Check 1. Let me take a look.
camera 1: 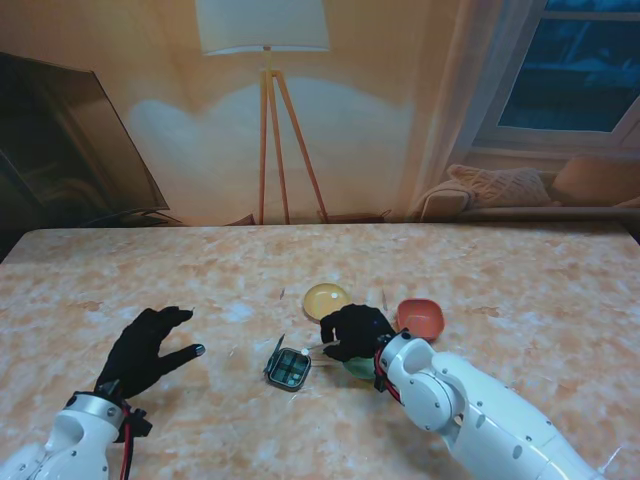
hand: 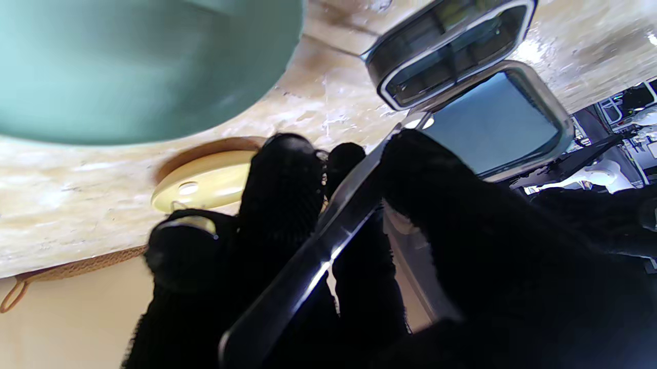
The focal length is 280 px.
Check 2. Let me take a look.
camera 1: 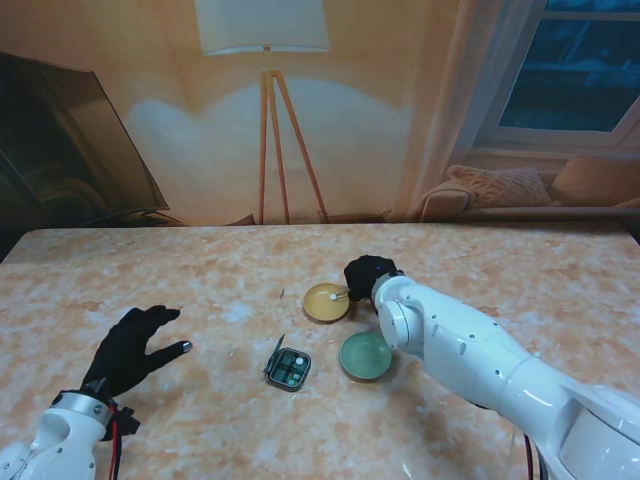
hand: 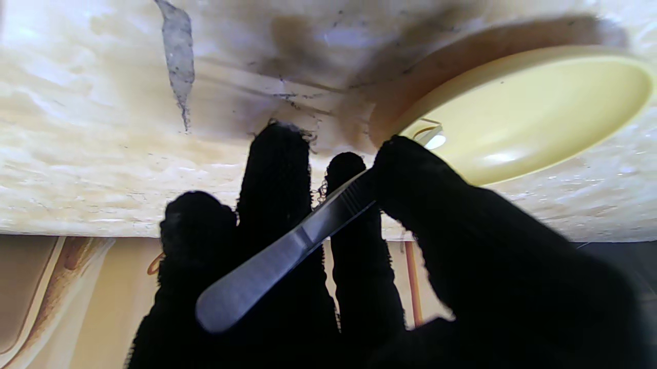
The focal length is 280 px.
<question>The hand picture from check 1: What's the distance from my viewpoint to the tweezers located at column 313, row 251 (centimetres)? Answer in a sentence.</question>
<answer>The camera sees the tweezers located at column 313, row 251 at a depth of 8.1 cm.</answer>
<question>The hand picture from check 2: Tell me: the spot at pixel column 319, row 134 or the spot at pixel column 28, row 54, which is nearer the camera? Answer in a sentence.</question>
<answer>Between the spot at pixel column 319, row 134 and the spot at pixel column 28, row 54, the one more in the foreground is the spot at pixel column 28, row 54.</answer>
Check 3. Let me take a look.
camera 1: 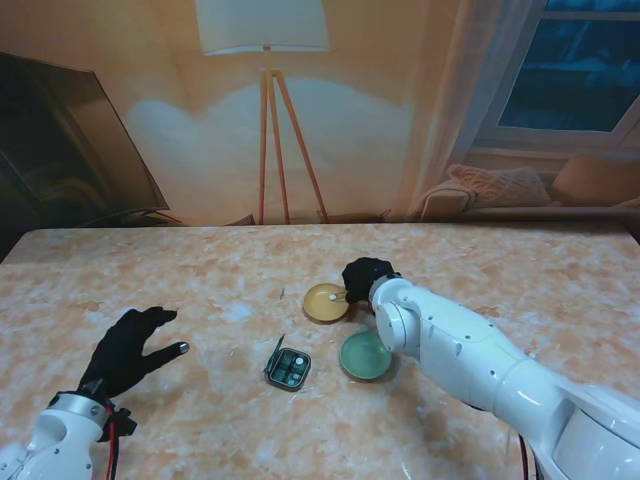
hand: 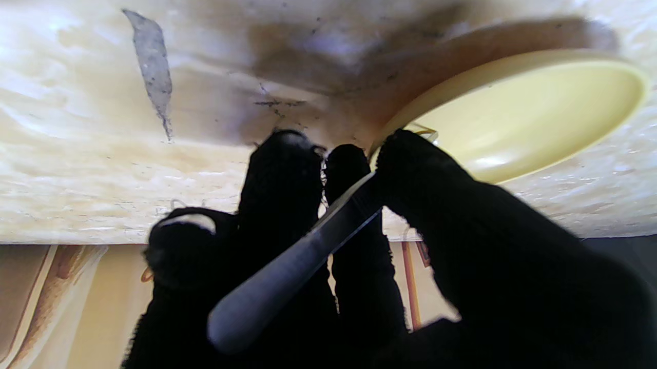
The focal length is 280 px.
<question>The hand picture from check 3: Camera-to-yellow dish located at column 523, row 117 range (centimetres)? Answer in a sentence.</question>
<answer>The yellow dish located at column 523, row 117 sits 11.7 cm from the camera.</answer>
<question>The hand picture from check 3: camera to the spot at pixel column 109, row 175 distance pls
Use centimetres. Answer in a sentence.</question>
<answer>The spot at pixel column 109, row 175 sits 15.7 cm from the camera.</answer>
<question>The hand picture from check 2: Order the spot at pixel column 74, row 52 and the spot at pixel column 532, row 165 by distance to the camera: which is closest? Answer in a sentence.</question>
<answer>Of the spot at pixel column 74, row 52 and the spot at pixel column 532, row 165, the lower depth value goes to the spot at pixel column 74, row 52.</answer>
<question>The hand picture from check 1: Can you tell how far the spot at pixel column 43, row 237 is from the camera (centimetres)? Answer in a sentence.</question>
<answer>The depth of the spot at pixel column 43, row 237 is 23.9 cm.</answer>
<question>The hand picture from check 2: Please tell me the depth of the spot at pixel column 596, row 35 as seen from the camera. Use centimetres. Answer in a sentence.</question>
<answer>The distance between the lens and the spot at pixel column 596, row 35 is 9.6 cm.</answer>
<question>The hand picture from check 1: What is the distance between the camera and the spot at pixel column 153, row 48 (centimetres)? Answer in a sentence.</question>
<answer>The z-distance from the camera to the spot at pixel column 153, row 48 is 9.0 cm.</answer>
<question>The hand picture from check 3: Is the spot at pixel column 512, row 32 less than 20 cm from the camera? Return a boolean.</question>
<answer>true</answer>
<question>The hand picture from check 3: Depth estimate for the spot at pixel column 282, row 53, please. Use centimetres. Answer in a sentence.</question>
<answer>The estimated depth of the spot at pixel column 282, row 53 from the camera is 9.0 cm.</answer>
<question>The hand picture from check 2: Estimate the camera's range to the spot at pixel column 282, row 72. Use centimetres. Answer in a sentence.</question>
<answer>In camera coordinates, the spot at pixel column 282, row 72 has a depth of 10.3 cm.</answer>
